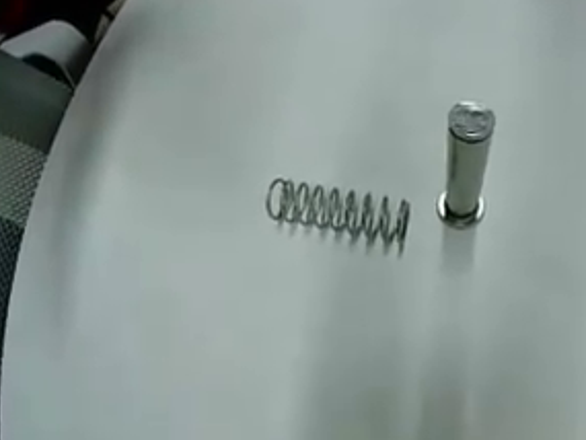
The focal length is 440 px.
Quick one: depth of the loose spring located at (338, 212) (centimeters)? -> 16.4 cm
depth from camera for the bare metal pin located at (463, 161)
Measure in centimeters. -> 11.0 cm
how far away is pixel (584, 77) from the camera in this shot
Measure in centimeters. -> 15.6 cm
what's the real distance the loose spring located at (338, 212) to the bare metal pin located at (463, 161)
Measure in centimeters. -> 6.2 cm
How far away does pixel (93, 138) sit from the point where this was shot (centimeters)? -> 23.1 cm
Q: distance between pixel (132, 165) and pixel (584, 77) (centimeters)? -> 21.6 cm
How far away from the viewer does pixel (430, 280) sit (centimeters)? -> 14.4 cm
